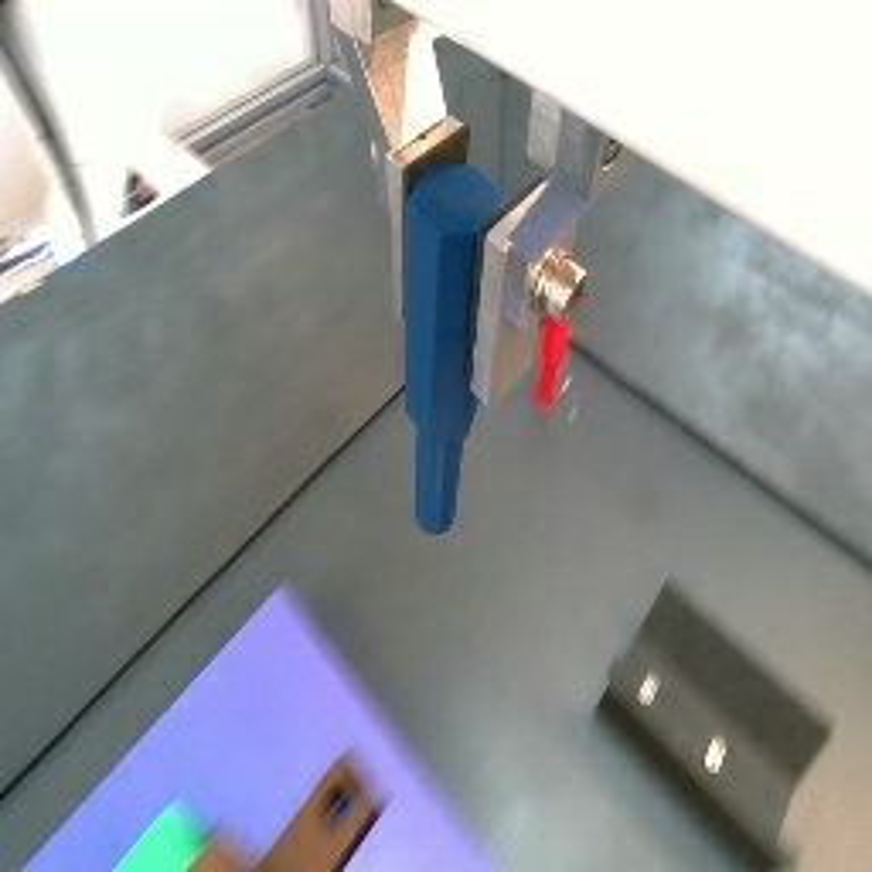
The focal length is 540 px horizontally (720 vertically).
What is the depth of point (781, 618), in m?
0.418
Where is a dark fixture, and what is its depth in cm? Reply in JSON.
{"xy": [717, 720], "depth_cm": 37.5}
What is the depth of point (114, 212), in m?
0.501
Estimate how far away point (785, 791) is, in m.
0.353
